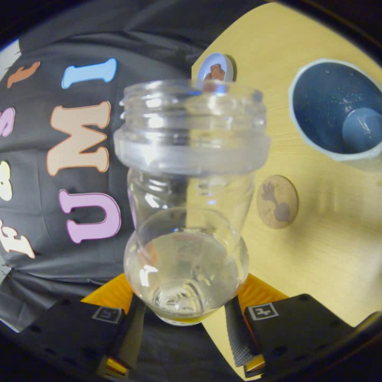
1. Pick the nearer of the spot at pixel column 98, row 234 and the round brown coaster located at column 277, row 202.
the round brown coaster located at column 277, row 202
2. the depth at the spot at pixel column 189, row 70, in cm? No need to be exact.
64 cm
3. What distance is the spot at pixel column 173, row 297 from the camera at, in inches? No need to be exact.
3 in
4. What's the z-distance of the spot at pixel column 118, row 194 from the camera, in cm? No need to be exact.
72 cm
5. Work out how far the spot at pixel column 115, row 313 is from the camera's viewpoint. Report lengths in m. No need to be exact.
0.06 m
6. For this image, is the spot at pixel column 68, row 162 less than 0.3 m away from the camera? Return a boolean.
false
